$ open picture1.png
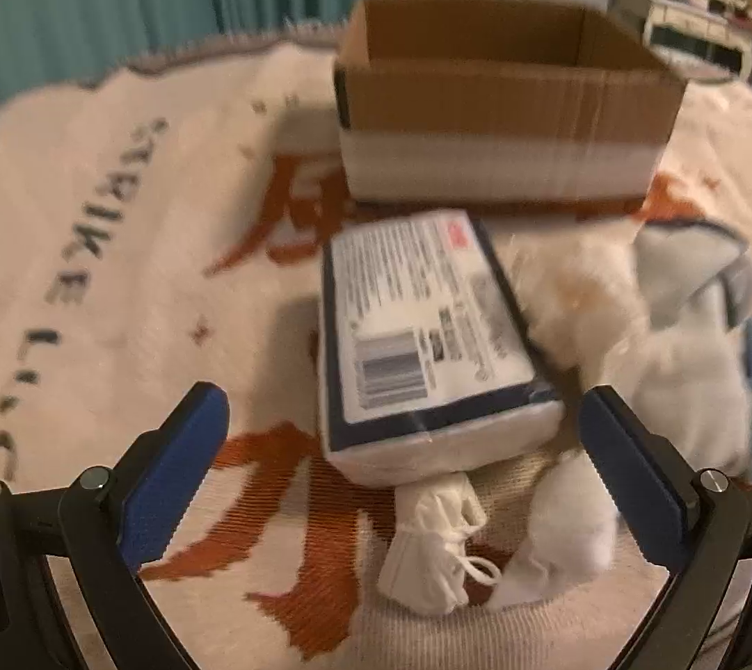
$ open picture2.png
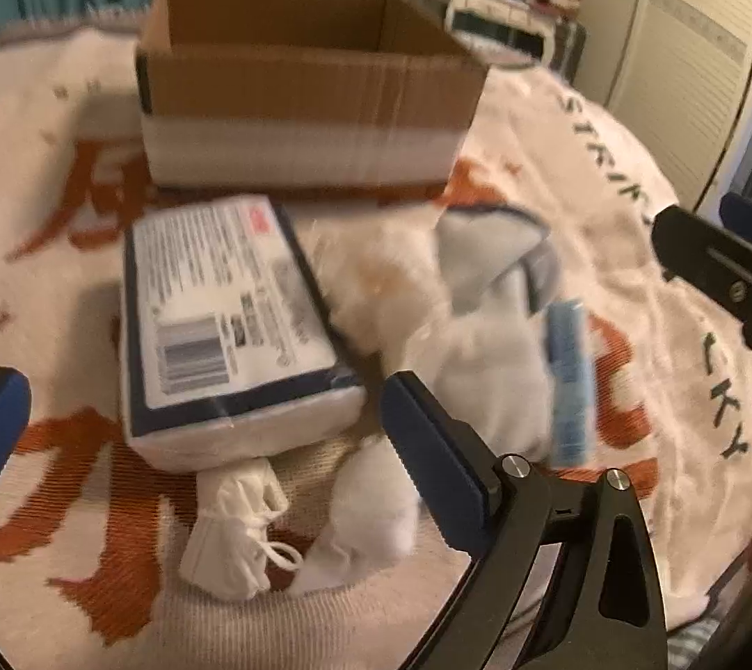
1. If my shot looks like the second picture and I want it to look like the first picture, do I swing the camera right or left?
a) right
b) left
b
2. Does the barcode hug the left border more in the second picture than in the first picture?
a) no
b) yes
b
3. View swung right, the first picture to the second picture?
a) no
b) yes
b
